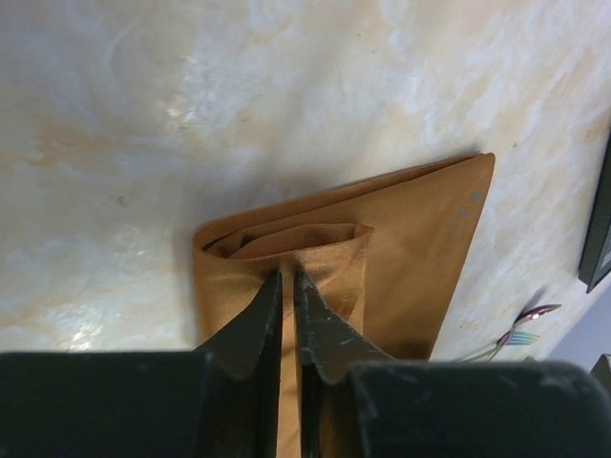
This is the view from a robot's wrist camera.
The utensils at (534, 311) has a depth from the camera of 48.0 cm.
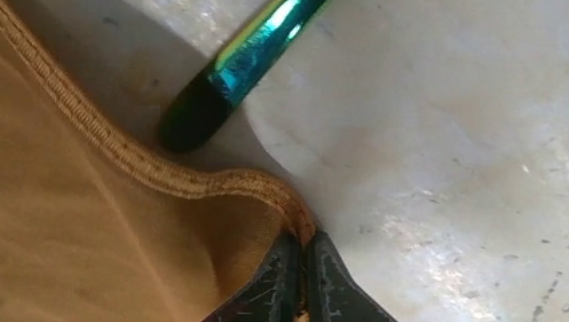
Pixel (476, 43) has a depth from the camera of 10.8 cm.
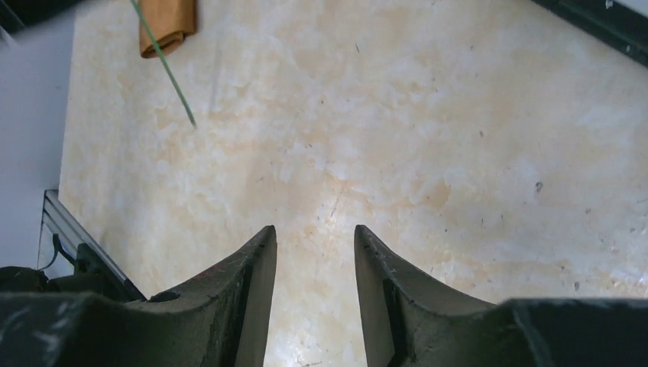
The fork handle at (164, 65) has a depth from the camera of 40.4 cm.
